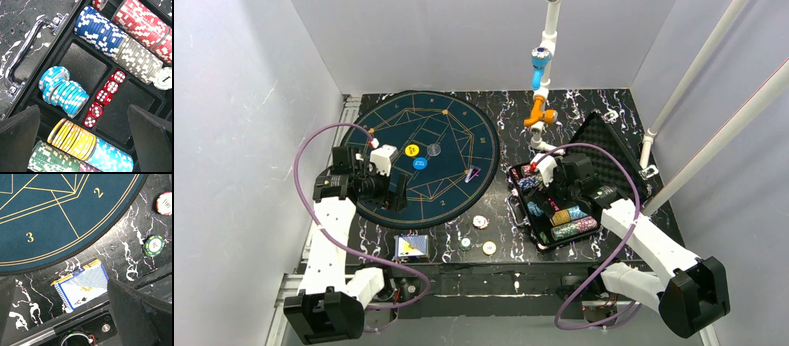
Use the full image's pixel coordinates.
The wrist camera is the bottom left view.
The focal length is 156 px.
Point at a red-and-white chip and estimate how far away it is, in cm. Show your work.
Position in the image: (167, 203)
Edge pixels: (167, 191), (167, 215)
Size in the image = 215 − 191 = 24 px
True size ≈ 4.2 cm
Distance = focal length × true size / size in the image = 156 × 4.2 / 24 = 27.3 cm
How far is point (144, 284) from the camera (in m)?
0.348
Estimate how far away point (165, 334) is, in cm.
6.5
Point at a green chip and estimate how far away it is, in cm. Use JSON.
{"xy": [154, 245], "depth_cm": 30.9}
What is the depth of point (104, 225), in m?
0.287
